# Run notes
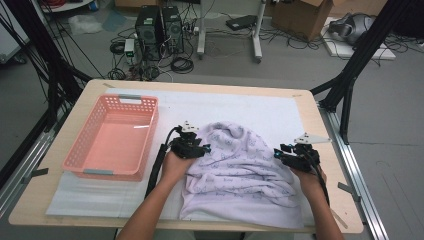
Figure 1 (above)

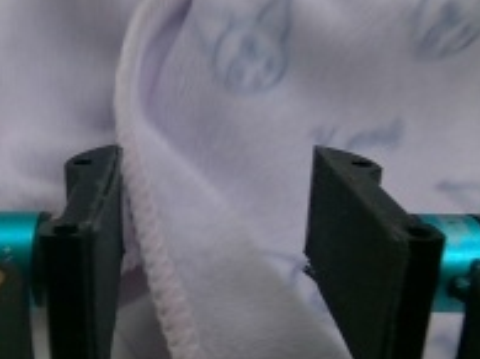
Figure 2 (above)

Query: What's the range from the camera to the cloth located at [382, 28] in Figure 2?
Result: 176 mm.
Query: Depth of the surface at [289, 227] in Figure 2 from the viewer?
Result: 127 mm.
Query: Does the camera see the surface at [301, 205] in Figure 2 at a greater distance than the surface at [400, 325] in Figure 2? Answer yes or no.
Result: Yes.
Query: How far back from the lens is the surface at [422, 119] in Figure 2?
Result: 170 mm.
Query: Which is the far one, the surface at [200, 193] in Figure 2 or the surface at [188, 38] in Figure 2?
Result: The surface at [188, 38] in Figure 2.
